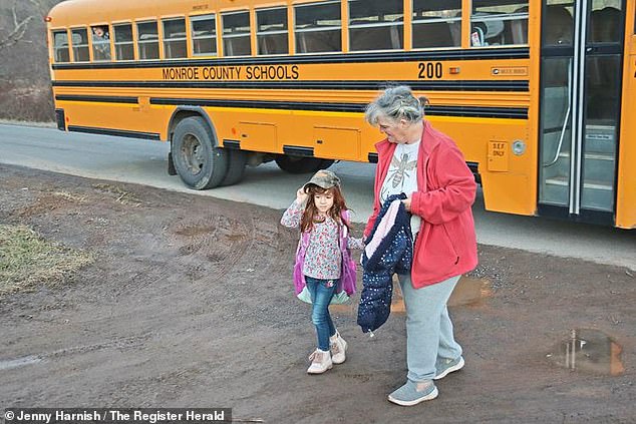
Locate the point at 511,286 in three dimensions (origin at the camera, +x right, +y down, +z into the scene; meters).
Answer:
(1.43, 0.55, 5.66)

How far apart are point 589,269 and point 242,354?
298cm

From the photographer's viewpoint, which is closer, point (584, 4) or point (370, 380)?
point (370, 380)

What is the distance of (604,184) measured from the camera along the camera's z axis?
629cm

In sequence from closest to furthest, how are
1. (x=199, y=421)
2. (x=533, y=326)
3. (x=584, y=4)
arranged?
(x=199, y=421), (x=533, y=326), (x=584, y=4)

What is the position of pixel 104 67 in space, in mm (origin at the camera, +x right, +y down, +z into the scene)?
(-3118, -2113, 11211)

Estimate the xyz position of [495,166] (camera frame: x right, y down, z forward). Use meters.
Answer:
(1.58, -0.40, 6.83)

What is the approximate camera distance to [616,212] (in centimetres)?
624

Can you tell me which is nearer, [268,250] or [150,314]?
[150,314]

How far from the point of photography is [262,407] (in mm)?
3830

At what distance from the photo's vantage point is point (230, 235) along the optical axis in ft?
25.0

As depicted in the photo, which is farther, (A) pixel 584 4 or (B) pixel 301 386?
(A) pixel 584 4

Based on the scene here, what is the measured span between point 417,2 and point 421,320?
168 inches

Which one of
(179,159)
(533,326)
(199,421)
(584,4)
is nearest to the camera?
(199,421)

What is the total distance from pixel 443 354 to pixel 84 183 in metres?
7.75

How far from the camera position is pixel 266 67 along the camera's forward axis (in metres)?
8.88

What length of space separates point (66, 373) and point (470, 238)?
239 cm

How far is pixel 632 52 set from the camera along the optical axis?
588 centimetres

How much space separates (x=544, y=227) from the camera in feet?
24.6

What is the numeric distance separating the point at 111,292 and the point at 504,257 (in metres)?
3.21

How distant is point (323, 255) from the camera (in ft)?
13.3

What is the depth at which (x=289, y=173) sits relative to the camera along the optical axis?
37.2 feet

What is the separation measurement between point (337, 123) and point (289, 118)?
0.77 meters
